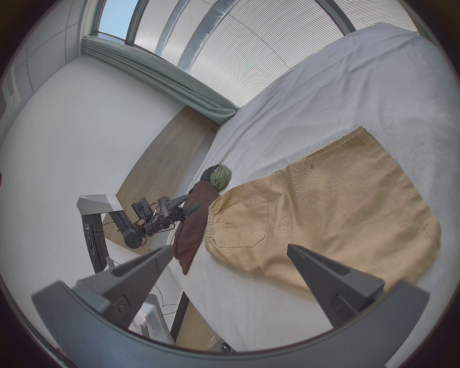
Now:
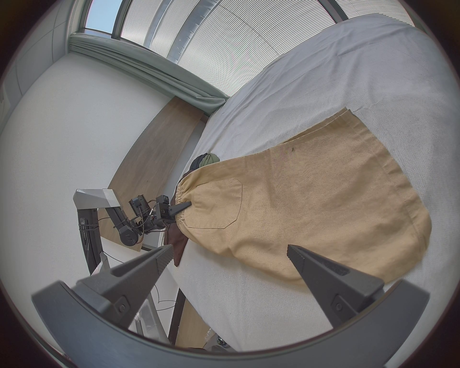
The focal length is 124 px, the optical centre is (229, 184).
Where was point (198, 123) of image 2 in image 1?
[209, 133]
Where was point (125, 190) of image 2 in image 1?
[134, 196]
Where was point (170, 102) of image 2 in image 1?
[181, 111]
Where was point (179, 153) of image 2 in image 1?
[189, 162]
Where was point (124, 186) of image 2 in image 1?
[134, 191]
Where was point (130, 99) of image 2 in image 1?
[143, 106]
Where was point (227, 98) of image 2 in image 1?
[237, 109]
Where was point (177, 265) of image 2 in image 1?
[185, 273]
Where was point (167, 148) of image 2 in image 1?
[178, 156]
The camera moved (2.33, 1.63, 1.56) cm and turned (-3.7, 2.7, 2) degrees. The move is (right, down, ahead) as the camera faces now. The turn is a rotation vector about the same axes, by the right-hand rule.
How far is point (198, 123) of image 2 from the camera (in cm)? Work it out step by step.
In image 1: (209, 133)
Lens distortion: too large to triangulate
Depth by eye ≈ 125.6 cm
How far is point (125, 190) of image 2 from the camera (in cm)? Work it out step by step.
In image 1: (134, 196)
Lens distortion: too large to triangulate
Depth by eye ≈ 74.3 cm
